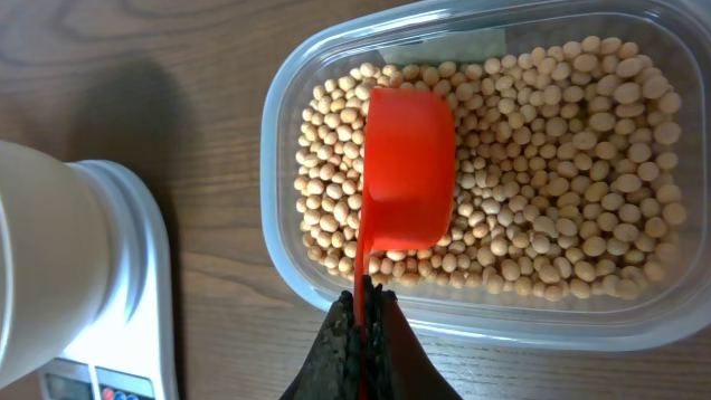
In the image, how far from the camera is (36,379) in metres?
0.35

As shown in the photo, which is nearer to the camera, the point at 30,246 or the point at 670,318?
the point at 670,318

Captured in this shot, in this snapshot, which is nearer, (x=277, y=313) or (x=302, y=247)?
(x=302, y=247)

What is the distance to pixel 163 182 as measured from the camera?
27.8cm

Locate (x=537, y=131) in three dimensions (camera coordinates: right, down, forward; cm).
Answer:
(6.9, -2.6, 13.7)

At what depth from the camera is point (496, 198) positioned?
14.1cm

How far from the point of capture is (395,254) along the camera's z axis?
0.15m

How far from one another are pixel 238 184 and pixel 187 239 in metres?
0.06

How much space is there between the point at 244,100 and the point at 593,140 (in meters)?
0.21

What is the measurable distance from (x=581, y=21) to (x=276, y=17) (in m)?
0.18

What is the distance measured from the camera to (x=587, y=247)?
126 mm

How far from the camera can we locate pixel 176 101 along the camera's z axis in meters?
0.27

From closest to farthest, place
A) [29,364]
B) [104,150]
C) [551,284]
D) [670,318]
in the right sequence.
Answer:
[670,318], [551,284], [29,364], [104,150]

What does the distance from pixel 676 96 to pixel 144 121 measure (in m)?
0.32

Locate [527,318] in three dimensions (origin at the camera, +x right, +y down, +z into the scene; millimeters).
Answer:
(59, 41, 125)

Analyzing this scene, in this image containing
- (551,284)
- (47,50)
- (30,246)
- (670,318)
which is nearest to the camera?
(670,318)

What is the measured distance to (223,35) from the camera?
0.25m

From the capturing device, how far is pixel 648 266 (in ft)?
0.38

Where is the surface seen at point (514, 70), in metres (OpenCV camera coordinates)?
(0.062, -0.050, 0.140)

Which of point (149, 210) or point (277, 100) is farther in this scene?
point (149, 210)

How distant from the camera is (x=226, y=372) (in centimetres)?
25.6

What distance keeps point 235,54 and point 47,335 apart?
20.7 cm

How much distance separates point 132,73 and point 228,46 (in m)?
0.10
